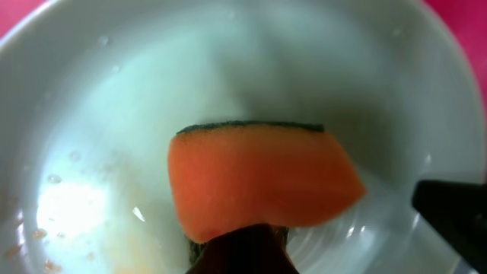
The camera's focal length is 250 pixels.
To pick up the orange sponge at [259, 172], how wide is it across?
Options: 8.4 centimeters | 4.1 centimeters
4.1 centimeters
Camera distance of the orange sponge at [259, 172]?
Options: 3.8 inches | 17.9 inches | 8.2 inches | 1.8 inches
3.8 inches
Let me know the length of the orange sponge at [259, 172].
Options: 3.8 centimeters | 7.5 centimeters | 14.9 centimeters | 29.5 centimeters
7.5 centimeters
